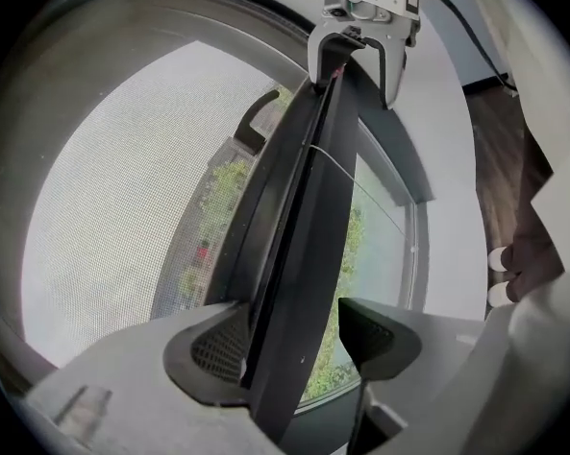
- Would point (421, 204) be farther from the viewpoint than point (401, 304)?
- yep
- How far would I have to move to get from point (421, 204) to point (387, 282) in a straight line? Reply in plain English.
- The estimated distance from point (387, 282) to point (421, 204) is 508 mm.
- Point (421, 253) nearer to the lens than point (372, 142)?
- nope
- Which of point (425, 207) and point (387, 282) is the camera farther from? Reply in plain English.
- Comparing point (387, 282) and point (425, 207), the more distant object is point (425, 207).
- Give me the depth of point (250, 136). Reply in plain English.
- The depth at point (250, 136) is 162 mm.
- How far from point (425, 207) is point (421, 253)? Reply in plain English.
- The segment joining point (421, 253) and point (425, 207) has a length of 264 mm.
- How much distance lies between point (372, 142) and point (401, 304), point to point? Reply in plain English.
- The actual distance between point (372, 142) and point (401, 304) is close to 762 mm.
